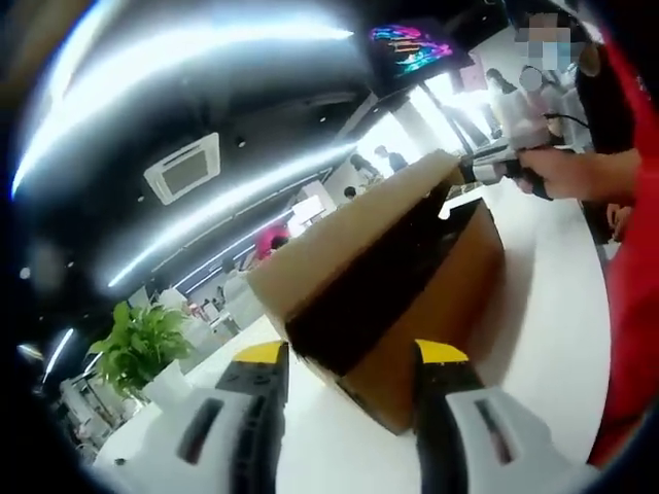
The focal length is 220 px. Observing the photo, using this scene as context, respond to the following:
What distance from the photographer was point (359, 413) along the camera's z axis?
0.18 m

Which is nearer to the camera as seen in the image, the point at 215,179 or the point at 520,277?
the point at 520,277

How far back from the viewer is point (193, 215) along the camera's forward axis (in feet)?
10.04

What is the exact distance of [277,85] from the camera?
201.1 centimetres

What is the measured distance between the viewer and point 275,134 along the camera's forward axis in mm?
2975

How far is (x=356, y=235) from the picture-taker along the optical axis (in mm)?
155

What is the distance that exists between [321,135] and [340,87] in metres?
1.30

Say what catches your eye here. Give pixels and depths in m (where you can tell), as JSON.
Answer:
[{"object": "white desk", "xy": [546, 298]}, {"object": "shoe box", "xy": [432, 309], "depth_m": 0.159}]

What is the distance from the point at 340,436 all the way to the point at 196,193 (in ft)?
11.74

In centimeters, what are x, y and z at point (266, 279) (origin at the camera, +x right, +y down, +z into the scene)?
(-4.9, 1.8, 12.7)

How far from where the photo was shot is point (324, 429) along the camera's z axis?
0.580 feet

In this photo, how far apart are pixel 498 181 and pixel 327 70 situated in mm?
3170

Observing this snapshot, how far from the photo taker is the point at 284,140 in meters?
3.32

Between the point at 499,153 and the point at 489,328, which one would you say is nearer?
the point at 489,328

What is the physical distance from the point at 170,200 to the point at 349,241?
3.06m

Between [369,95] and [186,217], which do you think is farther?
[369,95]

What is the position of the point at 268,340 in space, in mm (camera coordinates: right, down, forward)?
(-235, 275, 594)

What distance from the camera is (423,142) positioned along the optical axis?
4000 mm
